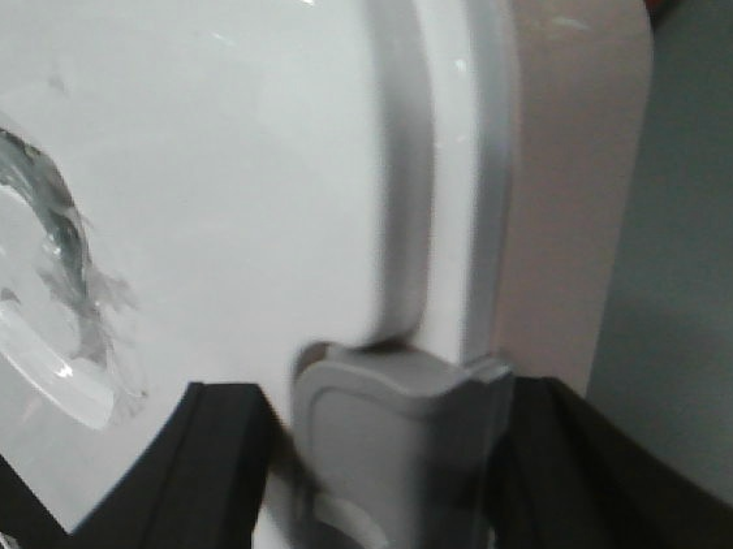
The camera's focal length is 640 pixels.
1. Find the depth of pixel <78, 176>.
Its depth is about 0.150 m.
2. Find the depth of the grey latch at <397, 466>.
Its depth is about 0.101 m.
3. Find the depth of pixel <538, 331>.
Its depth is about 0.116 m.
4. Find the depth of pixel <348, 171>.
Its depth is about 0.094 m.
